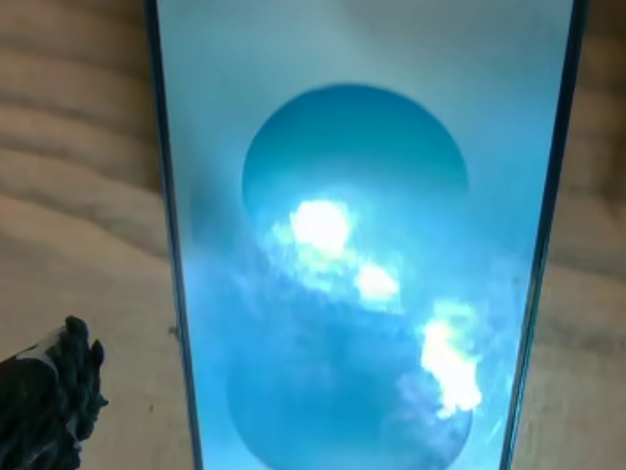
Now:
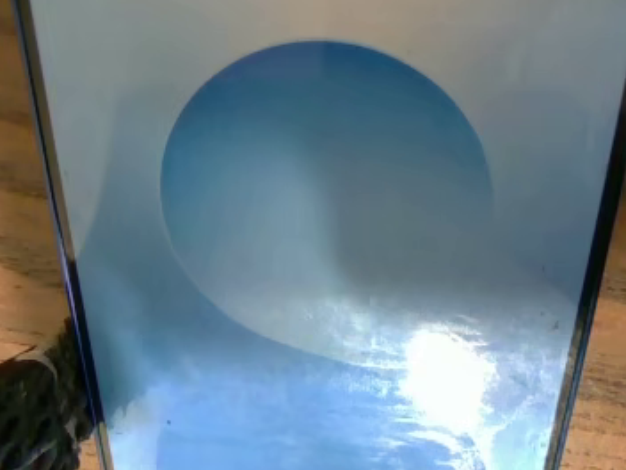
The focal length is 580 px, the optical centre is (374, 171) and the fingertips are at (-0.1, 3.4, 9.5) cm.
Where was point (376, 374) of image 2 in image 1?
[390, 320]
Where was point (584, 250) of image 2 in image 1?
[537, 229]
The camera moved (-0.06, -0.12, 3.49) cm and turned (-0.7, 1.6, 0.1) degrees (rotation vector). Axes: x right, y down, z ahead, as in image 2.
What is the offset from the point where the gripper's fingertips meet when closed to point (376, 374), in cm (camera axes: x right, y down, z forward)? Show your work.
Match in image 1: (390, 320)
Lens distortion: small
With the camera's turn undone = (390, 320) rotated by (0.7, -1.6, -0.1) degrees = (374, 312)
Parallax in y = 312 − 374 = -62 px
Pixels from centre = 312 − 171 = 141 px
Depth = (focal length × move down − pixels from centre × move ahead) ÷ parallax = (580 × (-0.12) − 141 × 3.49) ÷ (-62) = (-69.6 − 492.09) ÷ (-62) = -561.69 ÷ (-62) = 9.1 cm
Right of the camera = (x − centre x) × depth ÷ focal length = (376 − 374) × 9.1 ÷ 580 = 0.0 cm
Down from the camera = (y − centre y) × depth ÷ focal length = (374 − 171) × 9.1 ÷ 580 = 3.2 cm
From the fingertips = (right, down, depth) − fingertips = (0.0, 3.2, 9.1) − (-0.1, 3.4, 9.5) = (0.1, -0.2, -0.4) cm
Between the fingers? yes
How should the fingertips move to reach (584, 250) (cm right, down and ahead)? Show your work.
Match in image 1: (537, 229)
Lens distortion: small
With the camera's turn undone = (537, 229) rotated by (0.7, -1.6, -0.1) degrees = (520, 221)
Parallax in x = 520 − 584 = -64 px
Pixels from centre = 520 − 374 = 146 px
Depth = (focal length × move right − pixels from centre × move ahead) ÷ parallax = (580 × (-0.06) − 146 × 3.49) ÷ (-64) = (-34.8 − 509.54) ÷ (-64) = -544.34 ÷ (-64) = 8.5 cm
Right of the camera = (x − centre x) × depth ÷ focal length = (584 − 374) × 8.5 ÷ 580 = 3.1 cm
Down from the camera = (y − centre y) × depth ÷ focal length = (250 − 171) × 8.5 ÷ 580 = 1.2 cm
From the fingertips = (right, down, depth) − fingertips = (3.1, 1.2, 8.5) − (-0.1, 3.4, 9.5) = (3.2, -2.2, -1.0) cm
Between the fingers? no
